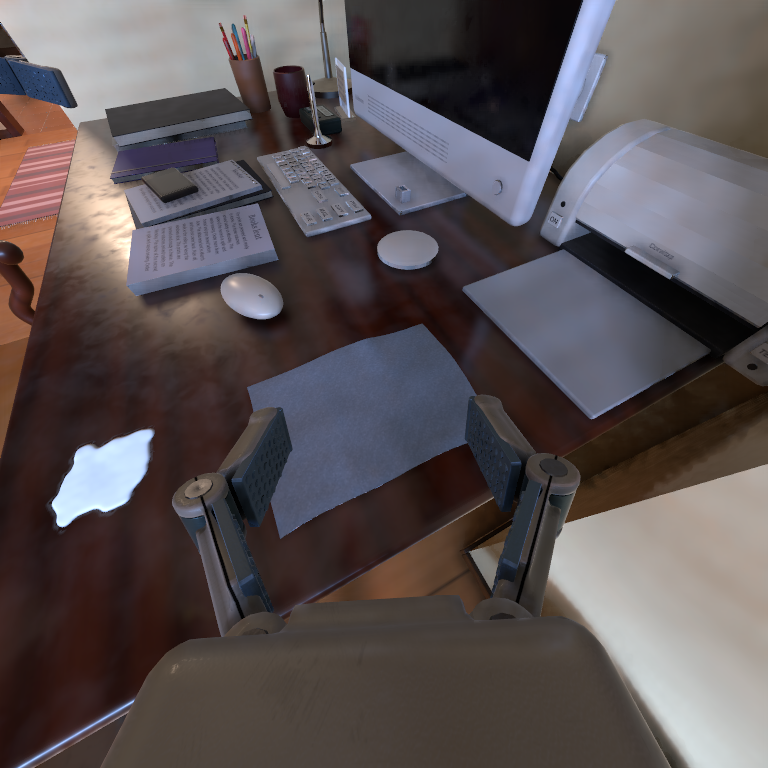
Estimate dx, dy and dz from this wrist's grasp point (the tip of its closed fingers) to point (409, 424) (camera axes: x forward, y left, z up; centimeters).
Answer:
(15.4, -2.8, -2.0)

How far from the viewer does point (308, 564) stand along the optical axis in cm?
22.7

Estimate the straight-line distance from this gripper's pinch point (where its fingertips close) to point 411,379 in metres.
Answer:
0.19

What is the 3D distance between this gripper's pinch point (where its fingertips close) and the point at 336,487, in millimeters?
147

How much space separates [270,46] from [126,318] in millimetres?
1127

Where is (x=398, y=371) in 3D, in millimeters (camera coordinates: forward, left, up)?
(325, -16, 14)

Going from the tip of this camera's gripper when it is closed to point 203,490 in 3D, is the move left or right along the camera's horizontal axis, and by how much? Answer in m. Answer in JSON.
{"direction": "left", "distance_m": 0.052}

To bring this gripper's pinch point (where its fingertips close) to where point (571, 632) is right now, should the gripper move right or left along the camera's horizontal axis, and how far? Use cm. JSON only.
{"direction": "right", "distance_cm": 3.2}

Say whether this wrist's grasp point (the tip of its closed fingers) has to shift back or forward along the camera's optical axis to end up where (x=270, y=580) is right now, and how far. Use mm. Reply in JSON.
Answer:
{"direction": "forward", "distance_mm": 88}

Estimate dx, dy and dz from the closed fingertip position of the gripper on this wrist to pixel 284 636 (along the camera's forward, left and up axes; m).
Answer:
(-0.088, 0.013, -0.020)

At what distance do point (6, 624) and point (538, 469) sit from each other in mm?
374

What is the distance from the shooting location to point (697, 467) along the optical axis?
25.6 centimetres

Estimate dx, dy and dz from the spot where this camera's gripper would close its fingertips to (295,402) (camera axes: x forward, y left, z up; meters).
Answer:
(0.172, 0.090, 0.001)

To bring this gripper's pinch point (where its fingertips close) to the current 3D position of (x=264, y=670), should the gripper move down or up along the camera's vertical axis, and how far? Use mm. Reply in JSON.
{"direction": "down", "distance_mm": 21}

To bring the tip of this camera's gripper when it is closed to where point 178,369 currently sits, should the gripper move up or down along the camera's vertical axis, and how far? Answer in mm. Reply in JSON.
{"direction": "up", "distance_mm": 37}

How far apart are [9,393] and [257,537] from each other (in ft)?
2.72

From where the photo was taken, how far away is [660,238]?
327 mm

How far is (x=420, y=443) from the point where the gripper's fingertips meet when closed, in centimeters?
15.3

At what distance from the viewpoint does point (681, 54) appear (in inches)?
16.03

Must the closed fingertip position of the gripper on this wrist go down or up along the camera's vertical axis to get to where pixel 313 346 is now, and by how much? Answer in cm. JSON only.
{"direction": "up", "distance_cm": 6.5}
